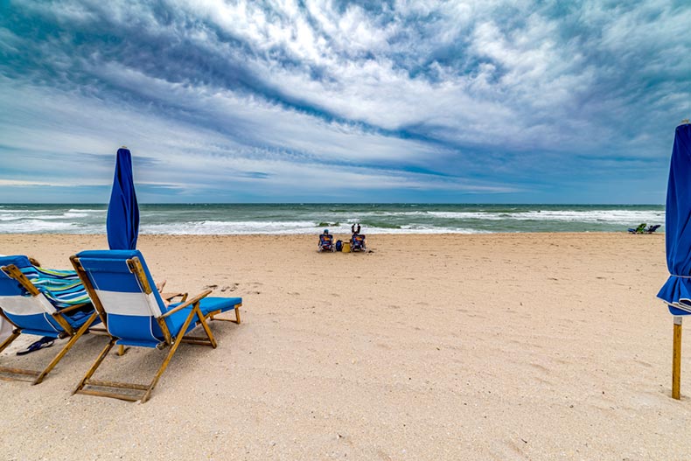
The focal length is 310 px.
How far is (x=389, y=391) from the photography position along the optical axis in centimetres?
253

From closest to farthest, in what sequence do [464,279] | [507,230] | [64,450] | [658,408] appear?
[64,450] → [658,408] → [464,279] → [507,230]

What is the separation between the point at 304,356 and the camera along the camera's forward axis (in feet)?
10.2

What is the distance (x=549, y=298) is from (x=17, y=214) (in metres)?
47.1

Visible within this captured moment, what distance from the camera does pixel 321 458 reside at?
1.90 metres

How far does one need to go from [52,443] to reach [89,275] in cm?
120

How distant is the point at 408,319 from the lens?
409 centimetres

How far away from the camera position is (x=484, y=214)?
1405 inches

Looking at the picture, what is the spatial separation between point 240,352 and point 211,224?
866 inches

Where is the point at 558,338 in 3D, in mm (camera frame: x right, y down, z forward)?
(2390, 1217, 3488)

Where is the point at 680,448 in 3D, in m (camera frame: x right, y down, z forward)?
(2.12, 1.38, 1.97)

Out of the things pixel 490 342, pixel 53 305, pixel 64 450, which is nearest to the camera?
pixel 64 450

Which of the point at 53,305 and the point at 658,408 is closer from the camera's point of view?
the point at 658,408

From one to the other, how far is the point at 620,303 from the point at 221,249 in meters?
10.1

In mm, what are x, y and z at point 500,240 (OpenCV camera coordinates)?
(6329, 392, 12672)

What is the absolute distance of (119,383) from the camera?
8.43 ft

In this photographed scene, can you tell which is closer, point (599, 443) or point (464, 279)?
point (599, 443)

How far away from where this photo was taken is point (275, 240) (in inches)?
504

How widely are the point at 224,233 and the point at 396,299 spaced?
14927 millimetres

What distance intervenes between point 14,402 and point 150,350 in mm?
1016

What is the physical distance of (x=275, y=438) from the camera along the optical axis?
6.73 feet

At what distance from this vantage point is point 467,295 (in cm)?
514

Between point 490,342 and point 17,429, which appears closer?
point 17,429
